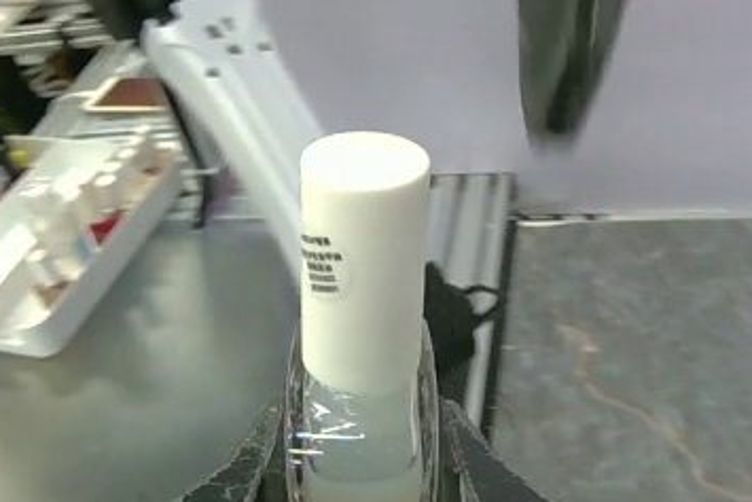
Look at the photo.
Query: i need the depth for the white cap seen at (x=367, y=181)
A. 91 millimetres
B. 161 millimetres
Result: A
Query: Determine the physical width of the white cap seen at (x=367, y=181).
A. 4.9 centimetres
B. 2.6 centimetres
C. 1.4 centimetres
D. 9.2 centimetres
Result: C
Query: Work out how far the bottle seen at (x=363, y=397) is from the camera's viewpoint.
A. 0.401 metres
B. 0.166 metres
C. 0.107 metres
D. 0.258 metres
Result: C
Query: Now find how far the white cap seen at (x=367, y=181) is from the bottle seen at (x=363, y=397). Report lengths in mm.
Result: 30 millimetres
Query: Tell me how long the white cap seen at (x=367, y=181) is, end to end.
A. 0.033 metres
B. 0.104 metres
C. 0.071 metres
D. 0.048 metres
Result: A
